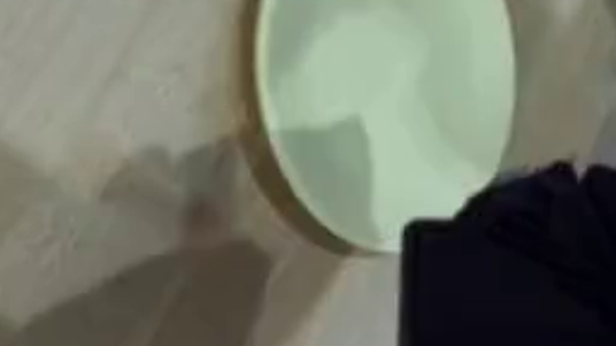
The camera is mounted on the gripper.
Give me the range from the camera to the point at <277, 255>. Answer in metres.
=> ~0.251 m
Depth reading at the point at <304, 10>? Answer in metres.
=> ~0.250 m
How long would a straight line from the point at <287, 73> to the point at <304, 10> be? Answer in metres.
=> ~0.019 m
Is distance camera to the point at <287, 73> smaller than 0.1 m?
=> no
